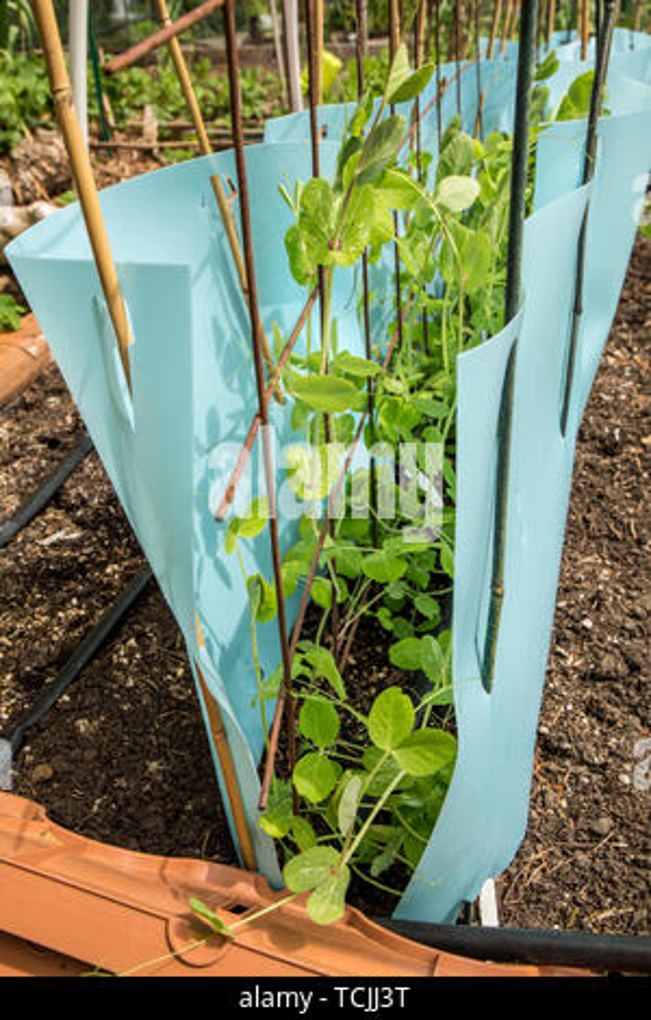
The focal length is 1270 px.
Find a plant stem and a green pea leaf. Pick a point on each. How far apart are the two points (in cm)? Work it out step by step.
Plant stem: pixel (374, 812), depth ≈ 81.3 cm
Green pea leaf: pixel (380, 148), depth ≈ 77.1 cm
Gap across the image ≈ 41.2 cm
Depth gap = 81.3 - 77.1 = 4.2 cm
Total distance = √(gap across the image² + depth gap²) = √(41.2² + 4.2²) = 41.4 cm
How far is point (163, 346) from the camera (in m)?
0.701
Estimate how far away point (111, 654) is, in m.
1.190
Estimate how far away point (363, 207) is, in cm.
84.0
